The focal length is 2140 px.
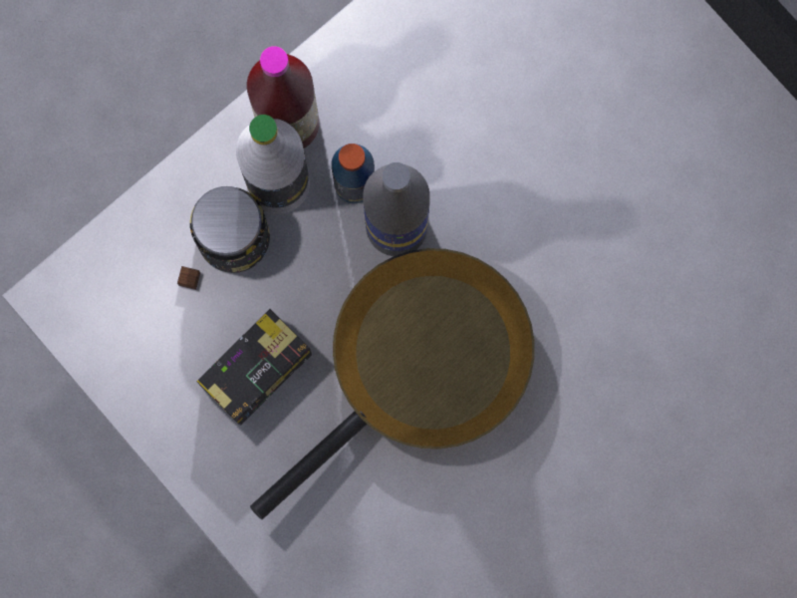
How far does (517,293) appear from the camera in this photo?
254.5 centimetres

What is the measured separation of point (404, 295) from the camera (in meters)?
2.59

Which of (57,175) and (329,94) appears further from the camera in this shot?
(57,175)

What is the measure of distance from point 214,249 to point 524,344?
38.6 centimetres

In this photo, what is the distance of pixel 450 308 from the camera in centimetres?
258.4

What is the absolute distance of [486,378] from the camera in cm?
257.2

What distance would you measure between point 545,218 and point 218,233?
40.7 centimetres

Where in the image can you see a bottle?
[273,164]

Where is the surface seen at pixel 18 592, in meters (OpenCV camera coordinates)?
(-0.595, 0.460, 3.352)

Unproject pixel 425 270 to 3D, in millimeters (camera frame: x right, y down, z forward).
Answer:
(33, -34, 2581)

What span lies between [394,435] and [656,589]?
361 millimetres

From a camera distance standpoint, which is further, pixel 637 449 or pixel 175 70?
pixel 175 70

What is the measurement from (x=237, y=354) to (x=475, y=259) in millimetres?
305

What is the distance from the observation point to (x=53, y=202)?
3.44m

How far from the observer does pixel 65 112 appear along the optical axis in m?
3.46

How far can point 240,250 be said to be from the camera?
8.137 ft

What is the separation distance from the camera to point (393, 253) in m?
2.58

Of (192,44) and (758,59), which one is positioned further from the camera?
(192,44)
